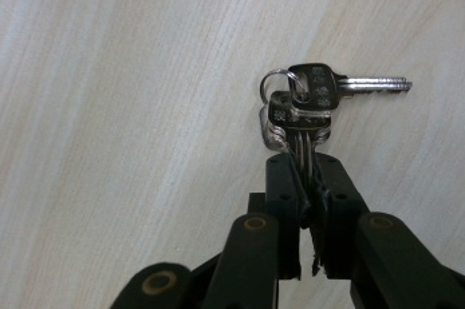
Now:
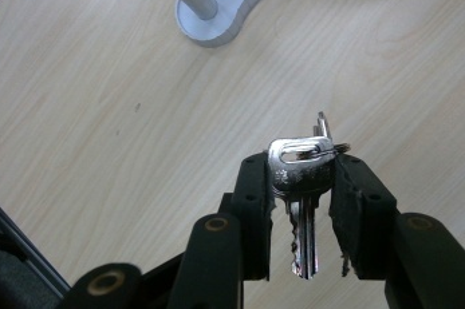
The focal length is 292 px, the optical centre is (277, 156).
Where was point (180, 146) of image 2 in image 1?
out of view
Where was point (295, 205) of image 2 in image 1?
moved
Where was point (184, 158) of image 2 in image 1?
out of view
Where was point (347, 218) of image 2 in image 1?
on the gripper
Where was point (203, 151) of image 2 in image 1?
out of view
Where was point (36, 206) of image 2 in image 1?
out of view
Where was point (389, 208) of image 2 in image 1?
on the gripper
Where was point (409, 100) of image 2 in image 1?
[47, 79]
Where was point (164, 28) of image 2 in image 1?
out of view
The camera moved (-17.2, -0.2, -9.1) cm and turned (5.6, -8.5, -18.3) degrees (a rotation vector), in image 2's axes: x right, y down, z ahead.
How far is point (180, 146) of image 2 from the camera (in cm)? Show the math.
Match in image 1: out of view, so can't triangulate
Depth ≈ 27.0 cm
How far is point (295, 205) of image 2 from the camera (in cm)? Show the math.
Match in image 1: it moved, so can't triangulate
Depth ≈ 10.8 cm
